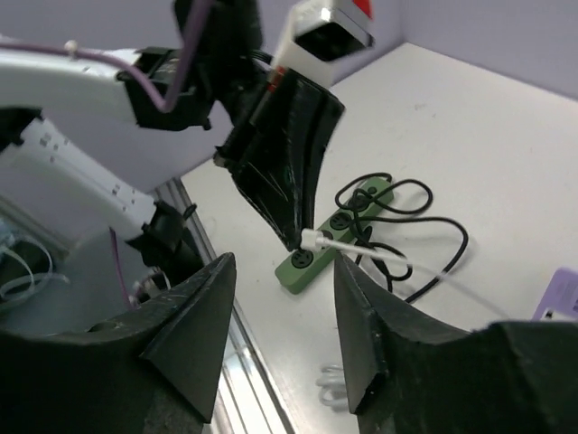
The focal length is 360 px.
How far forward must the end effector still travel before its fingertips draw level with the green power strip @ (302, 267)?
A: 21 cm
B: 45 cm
A
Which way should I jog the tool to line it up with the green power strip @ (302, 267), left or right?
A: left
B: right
B
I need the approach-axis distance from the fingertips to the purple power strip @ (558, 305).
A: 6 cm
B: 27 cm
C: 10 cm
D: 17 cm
C
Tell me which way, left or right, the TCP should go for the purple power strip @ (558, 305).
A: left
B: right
B
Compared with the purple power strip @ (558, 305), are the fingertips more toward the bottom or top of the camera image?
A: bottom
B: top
B
